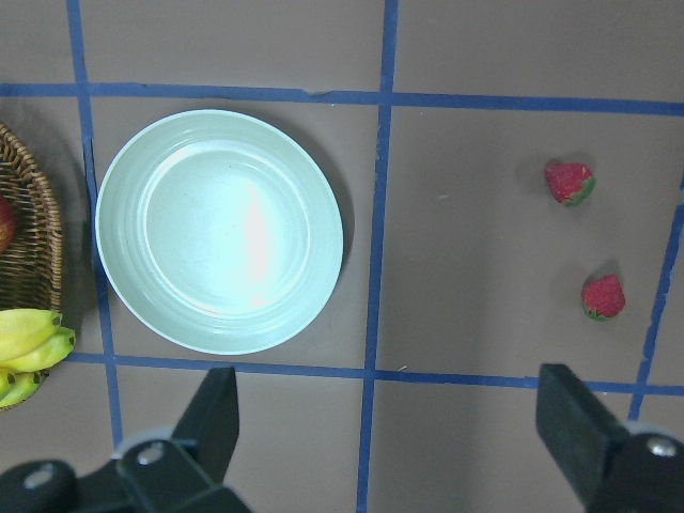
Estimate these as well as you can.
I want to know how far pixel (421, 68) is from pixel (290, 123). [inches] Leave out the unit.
4.2
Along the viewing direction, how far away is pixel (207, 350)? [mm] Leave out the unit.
416
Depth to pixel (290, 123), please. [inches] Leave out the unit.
15.3
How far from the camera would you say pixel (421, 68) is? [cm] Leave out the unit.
37.3
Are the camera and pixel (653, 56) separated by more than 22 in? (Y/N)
N
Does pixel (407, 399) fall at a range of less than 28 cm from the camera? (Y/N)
N
